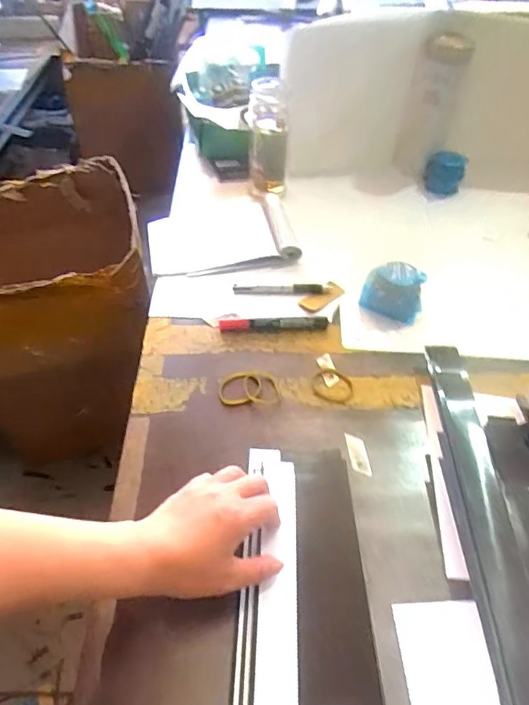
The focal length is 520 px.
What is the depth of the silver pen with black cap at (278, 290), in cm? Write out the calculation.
Opposite edges: (233, 291), (325, 288)
True span ≈ 13.0 cm
Apparent span = sqrt((325 - 233)^2 + (291 - 288)^2) = 92 px
Distance = focal length * true span / apparent span = 520 * 13.0 / 92 = 73.5 cm
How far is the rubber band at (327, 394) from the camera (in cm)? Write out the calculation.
Opposite edges: (311, 386), (352, 386)
True span ≈ 4.8 cm
Apparent span = 352 - 311 = 41 px
Distance = focal length * true span / apparent span = 520 * 4.8 / 41 = 60.9 cm
